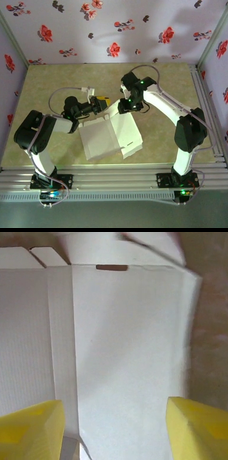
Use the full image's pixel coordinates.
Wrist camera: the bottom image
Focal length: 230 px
<question>Where is the box at (x=127, y=354) left-right relative to the gripper fingers, and how far?</question>
<answer>Right: 1.4 cm.</answer>
<question>The box at (x=127, y=354) is how far from the camera?</question>
<answer>22.4 cm.</answer>
